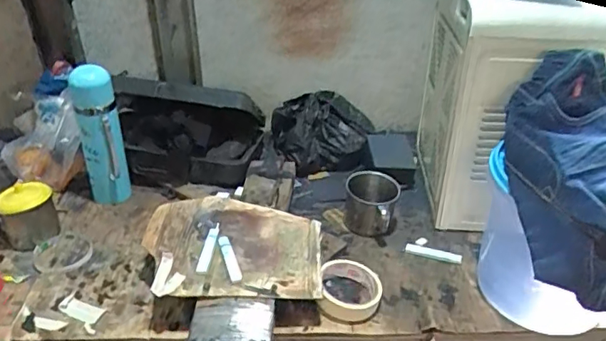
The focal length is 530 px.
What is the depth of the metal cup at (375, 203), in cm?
83.1
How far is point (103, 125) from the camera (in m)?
0.807
